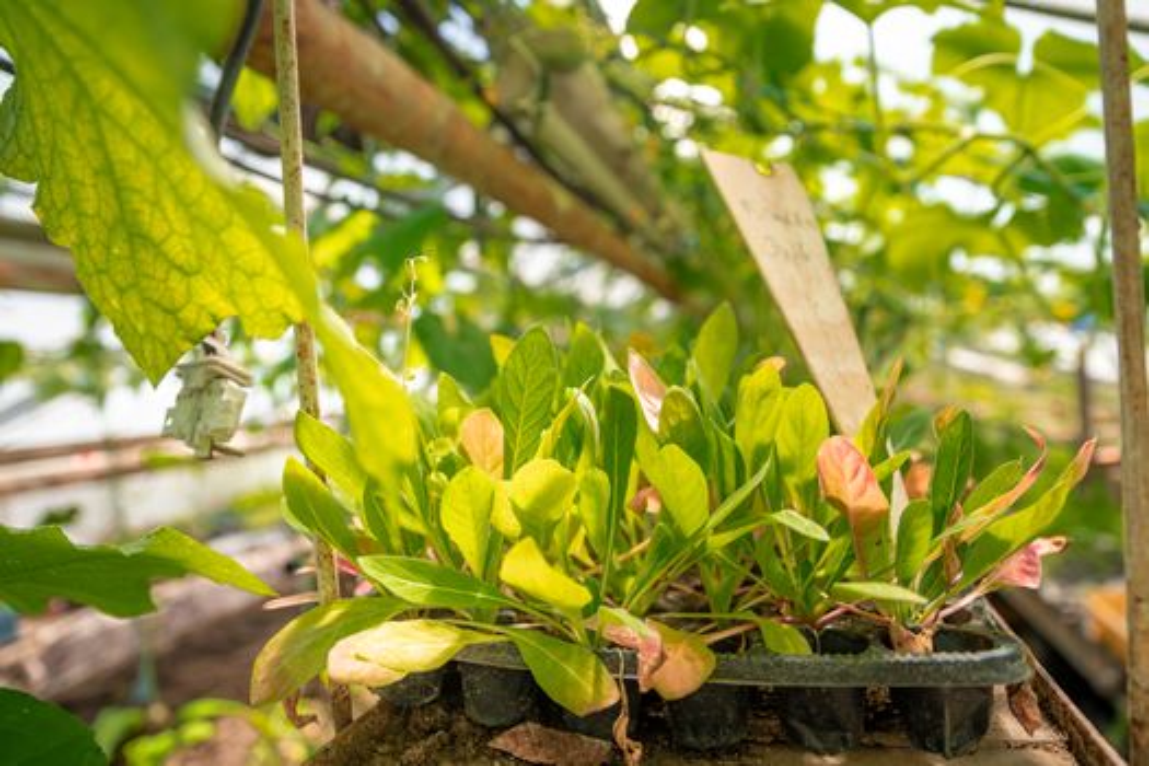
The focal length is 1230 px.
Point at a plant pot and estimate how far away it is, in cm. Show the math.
Position in the image: (826, 703)
Edge pixels: (815, 751), (841, 631)
Size in the image = sqrt((841 - 815)^2 + (751 - 631)^2) = 123 px
Physical size: about 5.6 cm
Depth = focal length * physical size / size in the image = 1230 * 5.6 / 123 = 56.0 cm
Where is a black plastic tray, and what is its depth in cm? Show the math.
Position in the image: (830, 666)
Edge pixels: (458, 657), (1027, 666)
Size in the image = sqrt((1027 - 458)^2 + (666 - 657)^2) = 569 px
Physical size: about 24.6 cm
Depth = focal length * physical size / size in the image = 1230 * 24.6 / 569 = 53.2 cm
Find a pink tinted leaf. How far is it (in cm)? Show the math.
Position in the image: (850, 484)
Edge pixels: (828, 438), (872, 528)
Size in the image = sqrt((872 - 828)^2 + (528 - 438)^2) = 100 px
Physical size: about 4.4 cm
Depth = focal length * physical size / size in the image = 1230 * 4.4 / 100 = 54.1 cm
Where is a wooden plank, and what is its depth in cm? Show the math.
Position in the image: (797, 279)
Edge pixels: (743, 158), (861, 425)
Size in the image = sqrt((861 - 743)^2 + (425 - 158)^2) = 292 px
Physical size: about 16.1 cm
Depth = focal length * physical size / size in the image = 1230 * 16.1 / 292 = 67.8 cm
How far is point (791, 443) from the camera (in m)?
0.581
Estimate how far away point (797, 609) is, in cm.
58.2
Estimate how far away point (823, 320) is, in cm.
66.8
